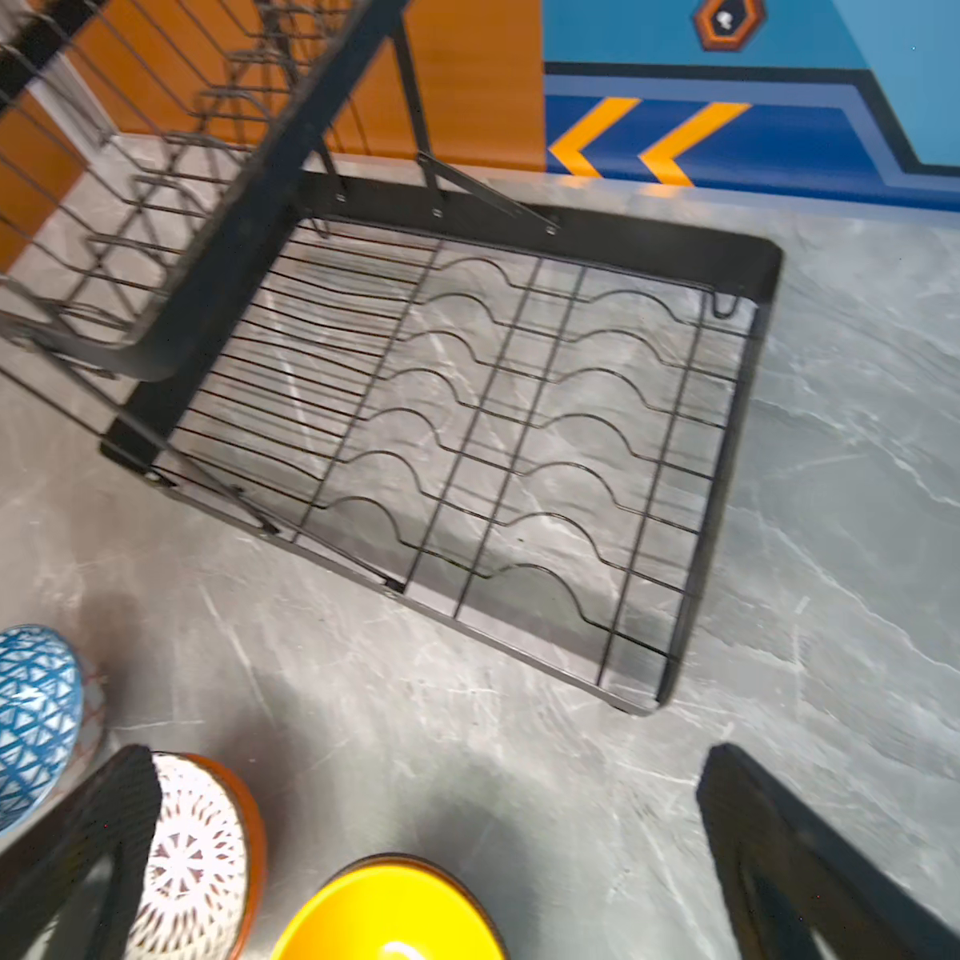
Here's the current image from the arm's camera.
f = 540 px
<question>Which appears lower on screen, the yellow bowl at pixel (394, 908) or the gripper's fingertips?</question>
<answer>the yellow bowl at pixel (394, 908)</answer>
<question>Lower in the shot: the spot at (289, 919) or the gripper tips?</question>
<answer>the spot at (289, 919)</answer>
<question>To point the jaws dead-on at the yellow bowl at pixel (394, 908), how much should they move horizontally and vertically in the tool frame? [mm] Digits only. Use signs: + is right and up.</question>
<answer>(-23, -202)</answer>
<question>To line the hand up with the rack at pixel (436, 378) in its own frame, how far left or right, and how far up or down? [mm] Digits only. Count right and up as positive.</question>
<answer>(-6, -44)</answer>
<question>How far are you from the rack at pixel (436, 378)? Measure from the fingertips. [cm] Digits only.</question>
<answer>35.7</answer>
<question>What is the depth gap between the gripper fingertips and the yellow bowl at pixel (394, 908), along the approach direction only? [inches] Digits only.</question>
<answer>3.1</answer>
